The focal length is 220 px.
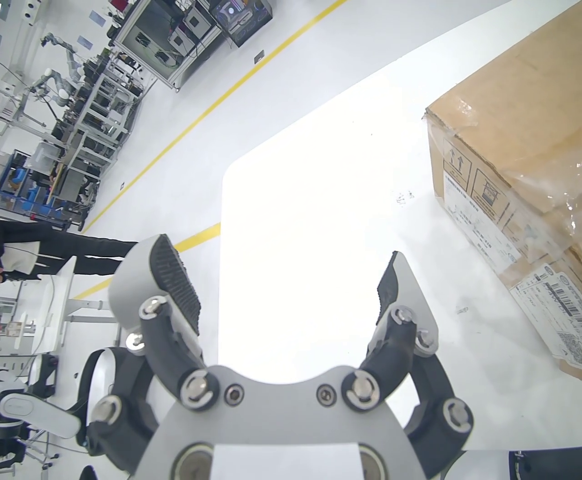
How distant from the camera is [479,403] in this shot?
0.215m

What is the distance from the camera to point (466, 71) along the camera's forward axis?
0.308 m

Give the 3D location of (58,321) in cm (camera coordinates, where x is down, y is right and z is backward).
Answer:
(47.8, -135.0, -121.0)

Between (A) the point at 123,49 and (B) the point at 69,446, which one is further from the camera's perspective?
(A) the point at 123,49

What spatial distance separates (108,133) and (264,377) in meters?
5.037

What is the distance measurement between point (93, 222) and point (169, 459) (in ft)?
15.506

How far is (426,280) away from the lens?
0.910ft

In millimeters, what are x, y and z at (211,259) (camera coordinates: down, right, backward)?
(119, -496, -1508)

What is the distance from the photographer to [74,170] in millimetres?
3785

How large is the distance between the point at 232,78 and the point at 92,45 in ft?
13.084

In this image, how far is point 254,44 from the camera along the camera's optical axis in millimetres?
2041

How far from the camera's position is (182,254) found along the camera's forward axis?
68.12 inches

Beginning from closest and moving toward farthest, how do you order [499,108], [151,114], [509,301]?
[499,108], [509,301], [151,114]

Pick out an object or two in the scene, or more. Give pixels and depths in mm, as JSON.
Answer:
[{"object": "silver-grey plate", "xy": [282, 423], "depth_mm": 53}]

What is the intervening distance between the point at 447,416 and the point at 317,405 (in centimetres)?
4.3

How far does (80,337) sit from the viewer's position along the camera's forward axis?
2.500 m

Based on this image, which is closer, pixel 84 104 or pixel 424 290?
pixel 424 290

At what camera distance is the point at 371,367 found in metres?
0.069
